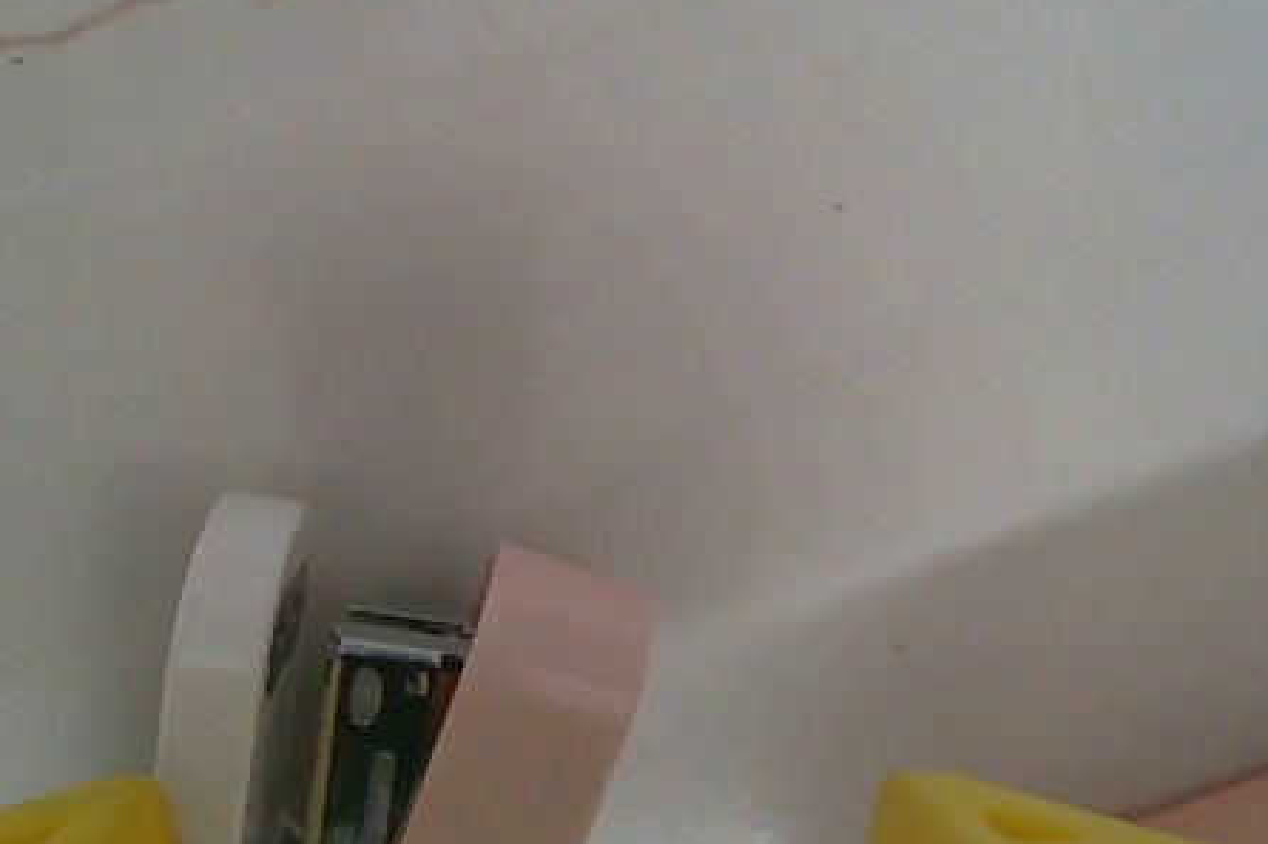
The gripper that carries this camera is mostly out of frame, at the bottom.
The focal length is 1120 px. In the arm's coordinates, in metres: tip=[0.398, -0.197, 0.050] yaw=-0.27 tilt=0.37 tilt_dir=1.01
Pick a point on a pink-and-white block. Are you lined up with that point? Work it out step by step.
Pink-and-white block: at (544, 706)
Where the gripper would land: (518, 824)
Error right in the picture ≈ 0.002 m
Error up in the picture ≈ 0.010 m
Picture right, in the arm's axes = (cos(yaw), sin(yaw)) = (cos(-0.27), sin(-0.27)) = (0.964, -0.267)
Picture up, in the arm's axes = (-sin(yaw), cos(yaw)) = (0.267, 0.964)
Move = error right · picture right + error up · picture up = 0.002 · (0.964, -0.267) + 0.010 · (0.267, 0.964) = (0.005, 0.009) m
Goal = tip + move = (0.398, -0.197) + (0.005, 0.009) = (0.403, -0.188) m
Length of the move = √(0.005² + 0.009²) = 0.010 m
Lined up (within 0.02 m)? 0.010 < 0.02, so yes
